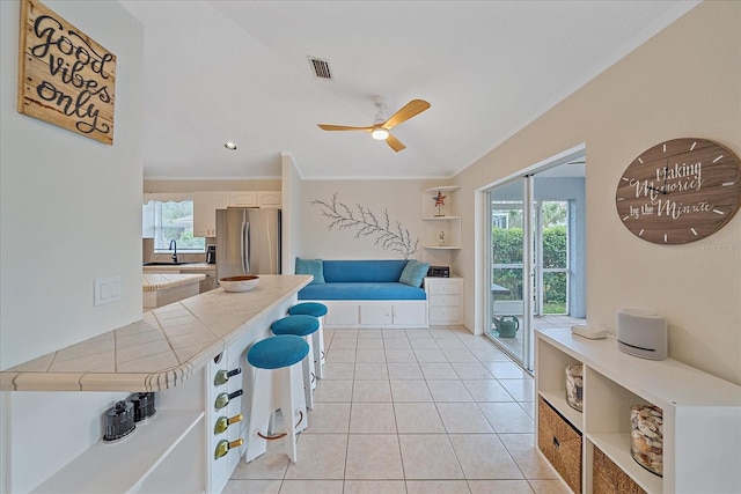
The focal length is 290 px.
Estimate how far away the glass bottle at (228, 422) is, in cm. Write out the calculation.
Endpoints: (213, 432), (241, 414)
Real size ~ 17.1 cm
Size in the image = sqrt((241 - 213)**2 + (432 - 414)**2) = 33 px
Depth = focal length * real size / size in the image = 290 * 17.1 / 33 = 150.3 cm
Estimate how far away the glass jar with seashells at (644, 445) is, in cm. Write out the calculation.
Endpoints: (646, 404), (646, 470)
Real size ~ 27.3 cm
Size in the image = 470 - 404 = 66 px
Depth = focal length * real size / size in the image = 290 * 27.3 / 66 = 120.0 cm
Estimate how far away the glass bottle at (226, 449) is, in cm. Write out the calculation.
Endpoints: (214, 456), (243, 438)
Real size ~ 17.7 cm
Size in the image = sqrt((243 - 214)**2 + (456 - 438)**2) = 34 px
Depth = focal length * real size / size in the image = 290 * 17.7 / 34 = 151.0 cm
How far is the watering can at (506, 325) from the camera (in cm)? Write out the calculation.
Endpoints: (493, 323), (519, 323)
Real size ~ 32.8 cm
Size in the image = 519 - 493 = 26 px
Depth = focal length * real size / size in the image = 290 * 32.8 / 26 = 365.8 cm
